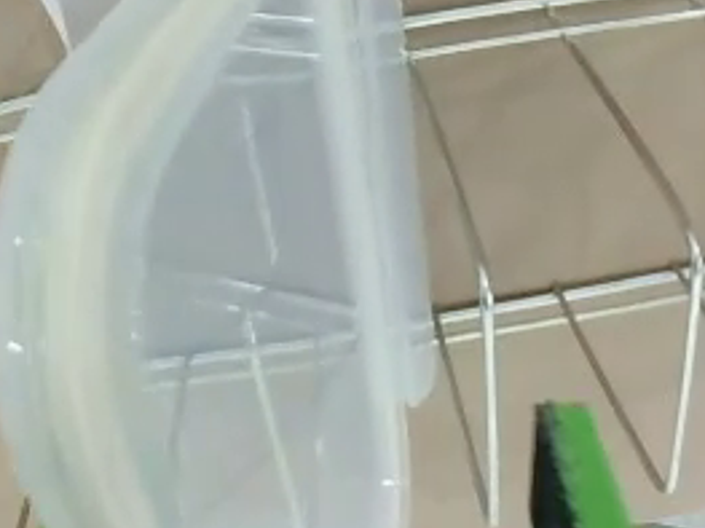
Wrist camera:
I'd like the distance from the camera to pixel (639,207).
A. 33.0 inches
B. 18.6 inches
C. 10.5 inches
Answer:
C
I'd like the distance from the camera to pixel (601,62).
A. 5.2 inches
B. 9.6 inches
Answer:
B
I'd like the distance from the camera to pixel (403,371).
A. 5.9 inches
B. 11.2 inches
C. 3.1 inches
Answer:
B
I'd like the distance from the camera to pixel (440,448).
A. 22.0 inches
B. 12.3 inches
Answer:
B
